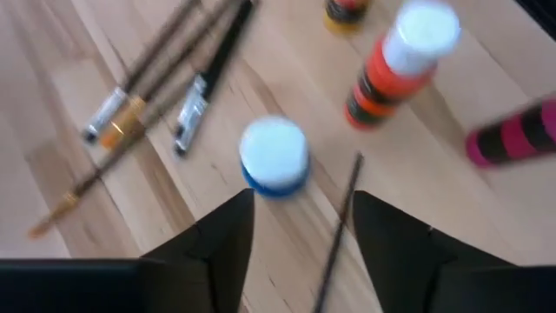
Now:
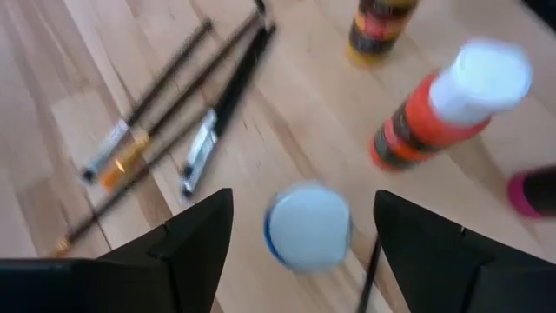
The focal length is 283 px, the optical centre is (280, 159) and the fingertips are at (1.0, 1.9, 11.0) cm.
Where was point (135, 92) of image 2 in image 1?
[128, 61]
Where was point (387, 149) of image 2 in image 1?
[357, 107]
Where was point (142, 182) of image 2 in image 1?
[139, 142]
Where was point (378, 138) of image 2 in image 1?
[350, 99]
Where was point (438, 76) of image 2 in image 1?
[390, 35]
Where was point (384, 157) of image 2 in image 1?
[356, 117]
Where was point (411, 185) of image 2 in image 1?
[381, 143]
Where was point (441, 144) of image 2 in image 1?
[398, 97]
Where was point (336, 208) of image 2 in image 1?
[293, 137]
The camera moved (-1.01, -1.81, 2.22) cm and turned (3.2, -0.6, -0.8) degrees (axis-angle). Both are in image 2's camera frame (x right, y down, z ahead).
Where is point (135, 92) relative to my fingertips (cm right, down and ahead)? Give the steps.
In image 1: (128, 61)
Lens distortion: small, but the parallax is too slight for a reliable depth
Estimated depth ≈ 21.6 cm
Right of the camera ≈ -11.2 cm
Down from the camera ≈ -5.2 cm
From the fingertips = (right, down, depth) - fingertips = (-11.2, -5.2, 21.6) - (1.0, 1.9, 11.0) = (-12.2, -7.1, 10.6) cm
Is that point where the fingertips would close? no
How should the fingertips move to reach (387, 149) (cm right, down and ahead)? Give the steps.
In image 1: (357, 107)
Lens distortion: small
With the camera's turn undone = (357, 107) rotated by (-3.2, 0.6, 0.8) degrees = (360, 124)
Parallax in x = 360 - 387 = -27 px
Pixels from centre = 360 - 280 = 80 px
Depth = (focal length * move right - pixels from centre * move ahead) / parallax = (283 * (-1.01) - 80 * 2.22) / (-27) = (-285.83 - 177.6) / (-27) = -463.43 / (-27) = 17.2 cm
Right of the camera = (x - centre x) * depth / focal length = (387 - 280) * 17.2 / 283 = 6.5 cm
Down from the camera = (y - centre y) * depth / focal length = (149 - 159) * 17.2 / 283 = -0.6 cm
From the fingertips = (right, down, depth) - fingertips = (6.5, -0.6, 17.2) - (1.0, 1.9, 11.0) = (5.5, -2.5, 6.2) cm
Is that point where the fingertips would close? no
